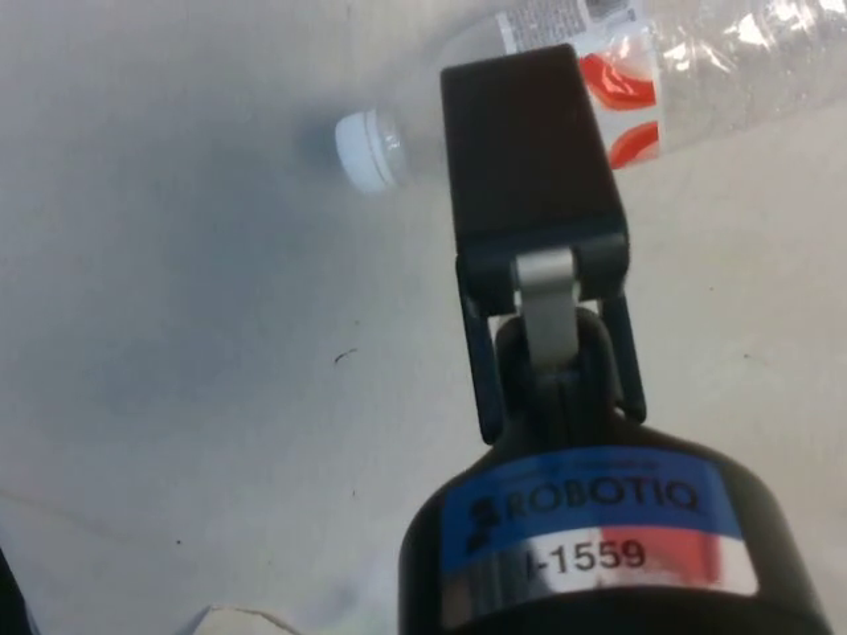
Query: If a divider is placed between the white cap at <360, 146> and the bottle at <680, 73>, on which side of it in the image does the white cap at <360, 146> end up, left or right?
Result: left
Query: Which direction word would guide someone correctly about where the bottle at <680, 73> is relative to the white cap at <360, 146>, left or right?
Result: right
